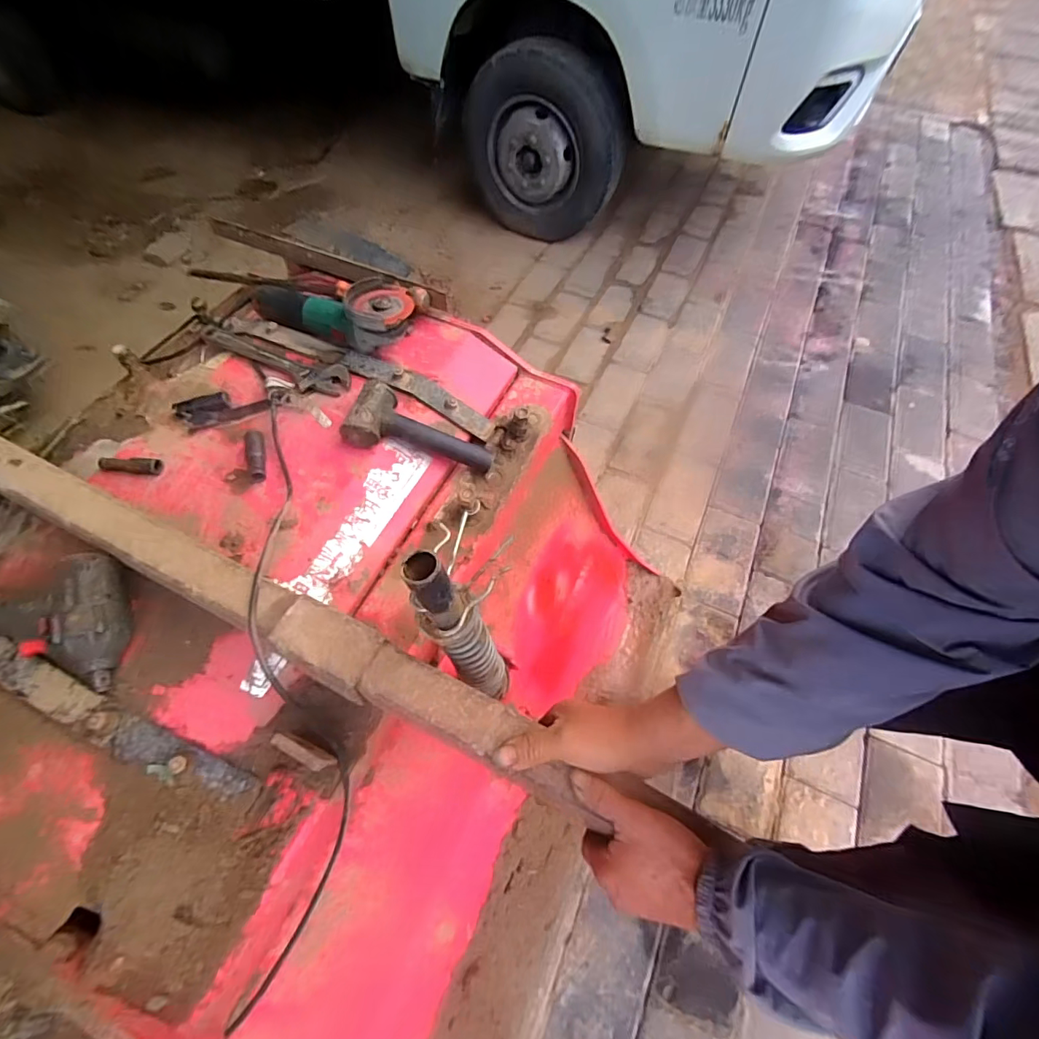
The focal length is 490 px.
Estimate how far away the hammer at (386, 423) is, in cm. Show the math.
Edges: (357, 398), (485, 473)
True size across the view ~ 22.1 cm
Apparent size = sqrt((485 - 357)**2 + (473 - 398)**2) = 148 px
Depth = focal length * true size / apparent size = 490 * 22.1 / 148 = 73.2 cm
